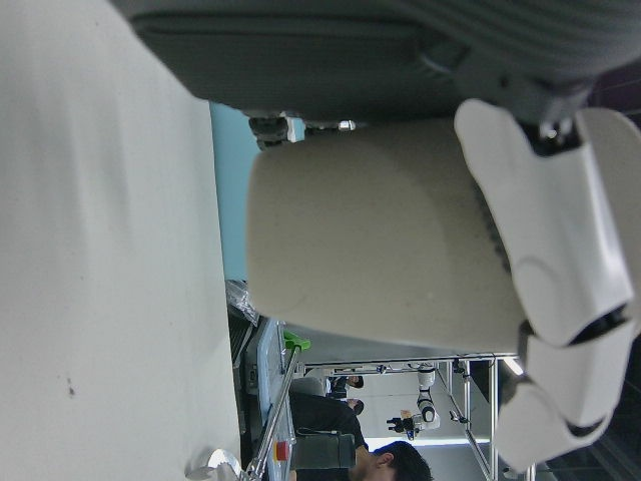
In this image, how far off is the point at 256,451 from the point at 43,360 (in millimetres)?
414

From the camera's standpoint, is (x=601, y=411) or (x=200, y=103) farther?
(x=200, y=103)

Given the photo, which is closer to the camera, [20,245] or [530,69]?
[530,69]

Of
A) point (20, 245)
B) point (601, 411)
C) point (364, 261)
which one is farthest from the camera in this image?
point (20, 245)

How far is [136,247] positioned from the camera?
0.32 meters

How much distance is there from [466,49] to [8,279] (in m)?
0.20

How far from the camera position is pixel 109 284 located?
27.7 centimetres

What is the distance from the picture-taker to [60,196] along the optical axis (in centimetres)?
23.3

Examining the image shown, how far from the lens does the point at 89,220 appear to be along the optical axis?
0.26m

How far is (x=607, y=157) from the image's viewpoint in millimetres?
97

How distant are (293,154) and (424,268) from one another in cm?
4.5

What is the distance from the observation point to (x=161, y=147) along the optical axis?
0.37m

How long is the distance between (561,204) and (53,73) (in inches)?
9.75

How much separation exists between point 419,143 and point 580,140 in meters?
0.04

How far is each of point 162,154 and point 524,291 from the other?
34.1 centimetres

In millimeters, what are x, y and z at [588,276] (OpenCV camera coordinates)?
(42, 6, 72)

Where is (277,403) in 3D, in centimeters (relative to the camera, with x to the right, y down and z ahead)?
(-7.0, 26.2, 73.6)

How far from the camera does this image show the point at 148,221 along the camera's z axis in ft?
1.11

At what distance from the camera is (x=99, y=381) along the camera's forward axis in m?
0.26

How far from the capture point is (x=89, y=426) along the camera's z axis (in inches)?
9.75

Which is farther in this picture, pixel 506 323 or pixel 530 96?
pixel 506 323

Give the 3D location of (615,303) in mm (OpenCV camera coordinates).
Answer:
(47, 10, 74)

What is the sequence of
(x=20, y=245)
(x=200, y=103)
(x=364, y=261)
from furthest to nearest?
1. (x=200, y=103)
2. (x=20, y=245)
3. (x=364, y=261)
